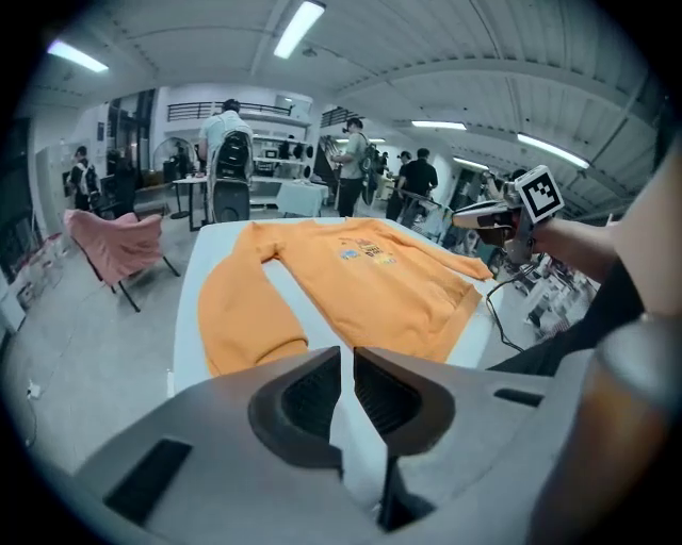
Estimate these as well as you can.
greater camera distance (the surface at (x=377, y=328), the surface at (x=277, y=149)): The surface at (x=277, y=149).
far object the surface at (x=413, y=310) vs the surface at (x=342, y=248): The surface at (x=342, y=248).
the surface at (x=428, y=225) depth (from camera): 146.7 centimetres.
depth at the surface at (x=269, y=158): 260.1 centimetres.
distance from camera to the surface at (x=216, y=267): 22.0 centimetres.
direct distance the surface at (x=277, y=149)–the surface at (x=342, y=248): 343.3 centimetres.
